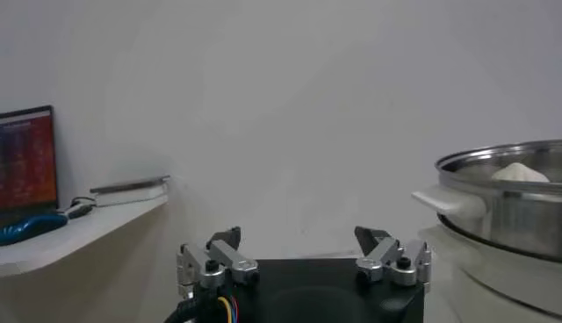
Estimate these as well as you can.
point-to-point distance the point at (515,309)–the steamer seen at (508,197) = 0.119 metres.
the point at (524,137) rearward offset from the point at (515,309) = 0.307 metres.
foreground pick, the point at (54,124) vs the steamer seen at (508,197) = The steamer seen at (508,197).
